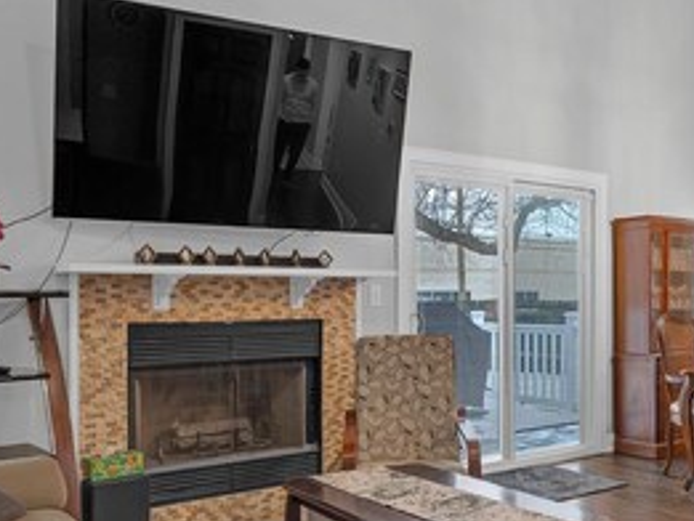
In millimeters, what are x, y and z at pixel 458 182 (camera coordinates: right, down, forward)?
(738, -501, 5215)

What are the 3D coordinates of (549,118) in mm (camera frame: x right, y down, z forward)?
(1428, -991, 5594)

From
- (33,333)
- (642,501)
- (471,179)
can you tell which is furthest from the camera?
(471,179)

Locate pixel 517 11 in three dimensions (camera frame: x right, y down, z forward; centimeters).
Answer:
(117, -168, 546)

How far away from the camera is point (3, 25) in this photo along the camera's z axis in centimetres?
386

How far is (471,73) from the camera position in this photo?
5.25 meters

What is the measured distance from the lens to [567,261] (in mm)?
5773

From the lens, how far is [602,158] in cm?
583

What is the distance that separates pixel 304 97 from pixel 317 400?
1632 millimetres

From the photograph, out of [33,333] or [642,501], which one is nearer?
[33,333]

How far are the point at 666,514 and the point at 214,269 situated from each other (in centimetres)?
267

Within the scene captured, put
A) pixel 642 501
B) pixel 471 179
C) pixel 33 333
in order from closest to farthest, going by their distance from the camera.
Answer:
pixel 33 333 < pixel 642 501 < pixel 471 179

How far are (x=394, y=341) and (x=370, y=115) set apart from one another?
4.27 ft

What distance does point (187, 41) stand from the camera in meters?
3.92

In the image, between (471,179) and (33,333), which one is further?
(471,179)

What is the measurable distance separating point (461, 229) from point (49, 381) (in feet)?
9.10

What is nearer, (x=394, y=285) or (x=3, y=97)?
(x=3, y=97)

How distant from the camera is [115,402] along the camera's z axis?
3.98m

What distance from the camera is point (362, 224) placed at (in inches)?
179

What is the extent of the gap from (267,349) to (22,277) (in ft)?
4.01

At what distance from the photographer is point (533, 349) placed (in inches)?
221

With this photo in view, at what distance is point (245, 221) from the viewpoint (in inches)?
166

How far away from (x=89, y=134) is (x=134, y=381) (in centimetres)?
118
